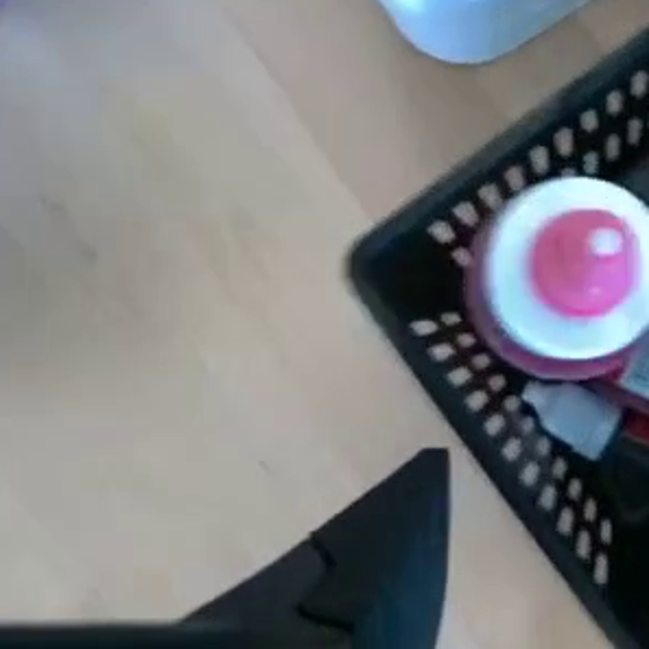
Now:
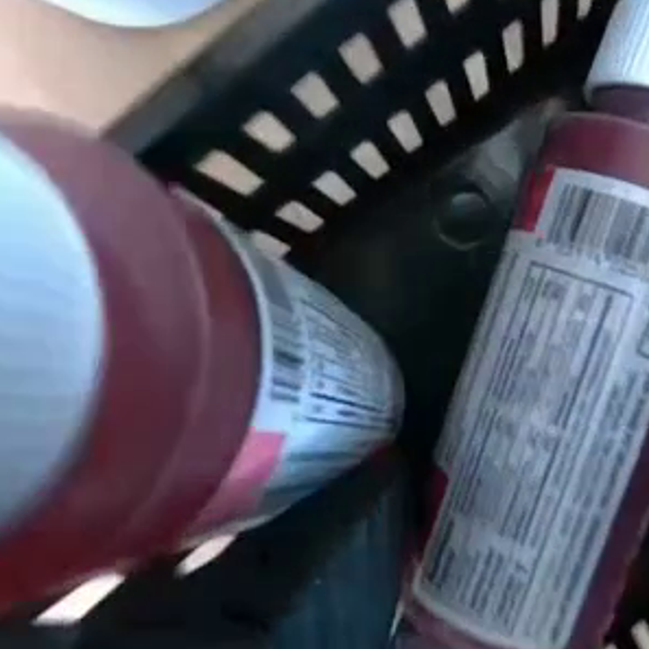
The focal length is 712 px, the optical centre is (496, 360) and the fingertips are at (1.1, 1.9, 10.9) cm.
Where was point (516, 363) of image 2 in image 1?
out of view
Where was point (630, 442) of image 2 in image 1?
out of view
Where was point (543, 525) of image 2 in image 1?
out of view
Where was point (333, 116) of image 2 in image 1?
[593, 133]
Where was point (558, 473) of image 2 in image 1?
out of view
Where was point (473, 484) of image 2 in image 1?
out of view
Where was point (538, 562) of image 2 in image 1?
out of view
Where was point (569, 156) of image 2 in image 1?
out of view
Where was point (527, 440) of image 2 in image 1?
out of view
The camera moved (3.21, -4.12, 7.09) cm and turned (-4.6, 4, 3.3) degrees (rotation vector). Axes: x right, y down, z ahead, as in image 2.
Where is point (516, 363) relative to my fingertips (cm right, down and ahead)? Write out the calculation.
In image 1: out of view, so can't triangulate
Depth by eye ≈ 9.1 cm
Right of the camera = (x - centre x) · depth / focal length = (516 - 496) · 9.1 / 712 = 0.3 cm
Down from the camera = (y - centre y) · depth / focal length = (363 - 360) · 9.1 / 712 = 0.0 cm
Offset = (right, down, depth) - fingertips = (0.3, 0.0, 9.1) - (1.1, 1.9, 10.9) = (-0.8, -1.9, -1.8) cm
Would the fingertips close on that exact spot? no
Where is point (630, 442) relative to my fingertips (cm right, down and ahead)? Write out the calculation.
In image 1: out of view, so can't triangulate
Depth by eye ≈ 9.0 cm
Right of the camera = (x - centre x) · depth / focal length = (630 - 496) · 9.0 / 712 = 1.7 cm
Down from the camera = (y - centre y) · depth / focal length = (442 - 360) · 9.0 / 712 = 1.0 cm
Offset = (right, down, depth) - fingertips = (1.7, 1.0, 9.0) - (1.1, 1.9, 10.9) = (0.6, -0.9, -1.9) cm
Would the fingertips close on that exact spot? maybe
